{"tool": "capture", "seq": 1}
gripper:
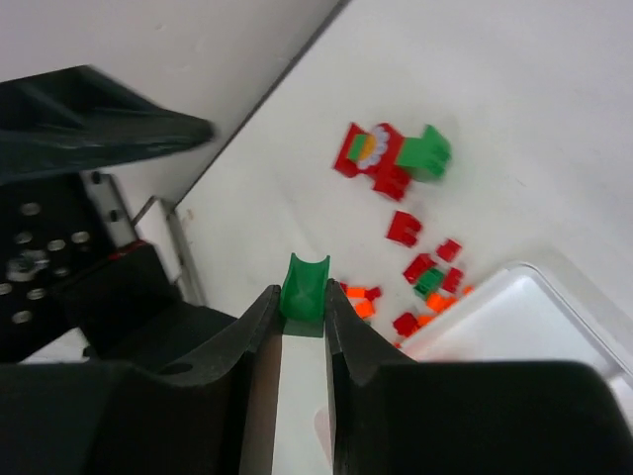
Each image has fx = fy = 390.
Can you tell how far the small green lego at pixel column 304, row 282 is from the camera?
13.3 centimetres

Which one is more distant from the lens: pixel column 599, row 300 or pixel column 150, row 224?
pixel column 150, row 224

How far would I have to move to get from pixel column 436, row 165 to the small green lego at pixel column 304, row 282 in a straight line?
30.0 centimetres

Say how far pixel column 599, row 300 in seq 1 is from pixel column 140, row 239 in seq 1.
34.4 centimetres

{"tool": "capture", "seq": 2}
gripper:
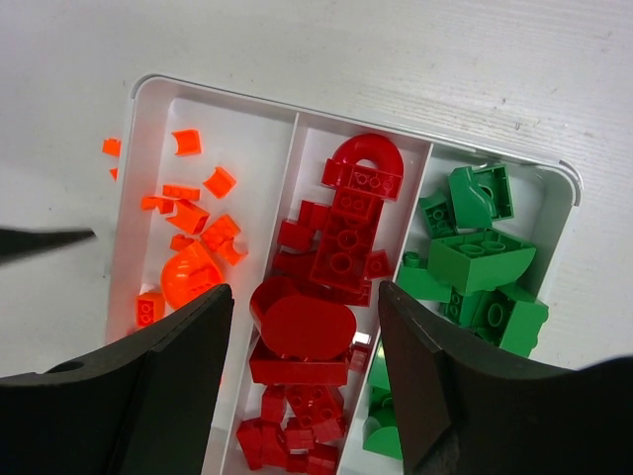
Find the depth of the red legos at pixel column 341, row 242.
24.4 centimetres

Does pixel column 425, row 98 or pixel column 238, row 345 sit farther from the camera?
pixel column 238, row 345

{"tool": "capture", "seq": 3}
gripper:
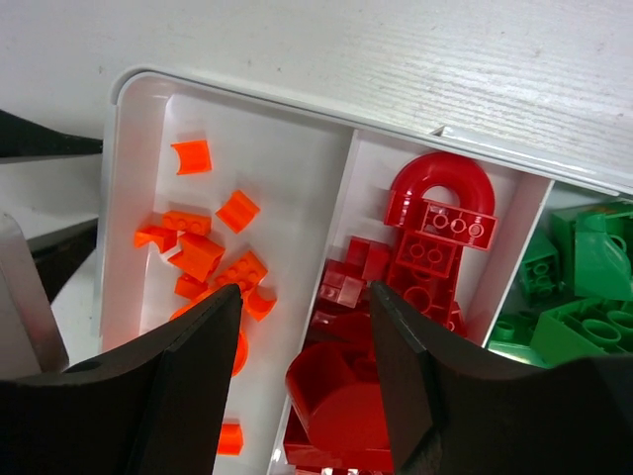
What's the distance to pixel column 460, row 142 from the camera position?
15.3 centimetres

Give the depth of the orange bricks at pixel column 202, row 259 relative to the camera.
20.2 centimetres

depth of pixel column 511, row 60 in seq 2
24.4 centimetres

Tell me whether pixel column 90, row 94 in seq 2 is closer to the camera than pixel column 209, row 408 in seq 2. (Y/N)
N

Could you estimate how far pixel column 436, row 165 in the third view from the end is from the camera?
39.1 centimetres

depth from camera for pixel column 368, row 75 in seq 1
52.7 centimetres

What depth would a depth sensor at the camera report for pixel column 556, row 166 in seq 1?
35.9 centimetres

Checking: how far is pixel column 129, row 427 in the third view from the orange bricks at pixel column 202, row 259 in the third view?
14.5 centimetres

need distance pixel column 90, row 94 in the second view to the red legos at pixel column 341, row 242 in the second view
21.7 centimetres

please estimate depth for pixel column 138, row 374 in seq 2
7.3 centimetres

